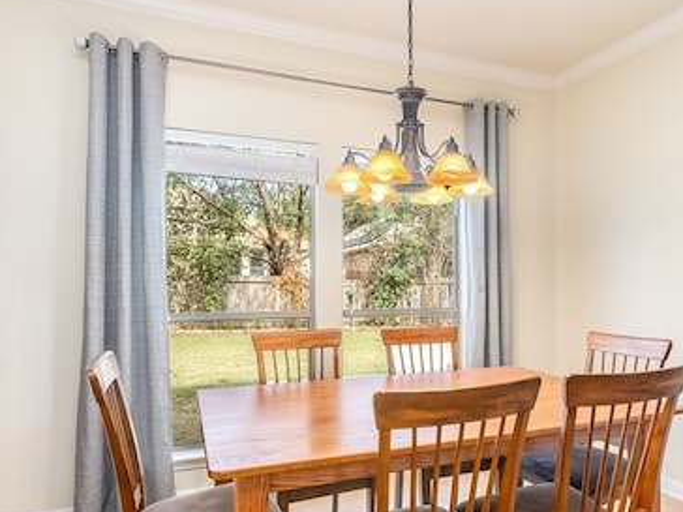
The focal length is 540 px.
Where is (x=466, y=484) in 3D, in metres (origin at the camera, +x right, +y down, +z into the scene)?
(0.76, 1.39, 3.15)

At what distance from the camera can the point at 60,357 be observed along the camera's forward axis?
2.94m

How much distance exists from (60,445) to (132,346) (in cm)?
64

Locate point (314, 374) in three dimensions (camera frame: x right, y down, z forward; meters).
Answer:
(-0.15, 0.69, 3.13)

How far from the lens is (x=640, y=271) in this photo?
3279 mm

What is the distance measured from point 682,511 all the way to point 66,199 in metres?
3.76

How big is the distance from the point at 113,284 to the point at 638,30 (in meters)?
3.41

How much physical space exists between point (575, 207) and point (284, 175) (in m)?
2.10

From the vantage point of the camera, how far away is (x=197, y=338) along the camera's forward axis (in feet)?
10.8

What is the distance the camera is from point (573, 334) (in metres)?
3.80

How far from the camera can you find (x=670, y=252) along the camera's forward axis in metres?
3.08

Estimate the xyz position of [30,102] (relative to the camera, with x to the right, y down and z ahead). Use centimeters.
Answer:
(-158, -78, 297)

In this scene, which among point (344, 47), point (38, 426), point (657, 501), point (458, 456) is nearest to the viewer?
point (458, 456)

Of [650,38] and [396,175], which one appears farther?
[650,38]

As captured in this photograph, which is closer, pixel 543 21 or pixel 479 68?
pixel 543 21

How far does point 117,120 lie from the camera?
117 inches

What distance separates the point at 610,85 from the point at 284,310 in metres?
2.65

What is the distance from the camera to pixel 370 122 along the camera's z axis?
11.8ft

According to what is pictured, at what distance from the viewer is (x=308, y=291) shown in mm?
3478

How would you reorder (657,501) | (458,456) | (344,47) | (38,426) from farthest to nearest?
1. (344,47)
2. (38,426)
3. (657,501)
4. (458,456)

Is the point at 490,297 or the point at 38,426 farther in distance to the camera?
the point at 490,297

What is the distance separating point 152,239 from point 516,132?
2.62 m

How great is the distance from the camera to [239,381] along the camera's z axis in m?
3.41
